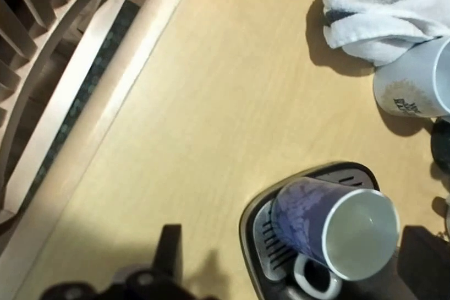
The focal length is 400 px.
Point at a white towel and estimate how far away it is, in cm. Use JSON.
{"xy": [378, 23], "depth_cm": 36.6}
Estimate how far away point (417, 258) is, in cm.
14.7
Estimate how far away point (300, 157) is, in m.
0.435
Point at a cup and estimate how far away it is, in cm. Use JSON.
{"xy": [432, 84], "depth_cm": 37.8}
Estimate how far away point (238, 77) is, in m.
0.398
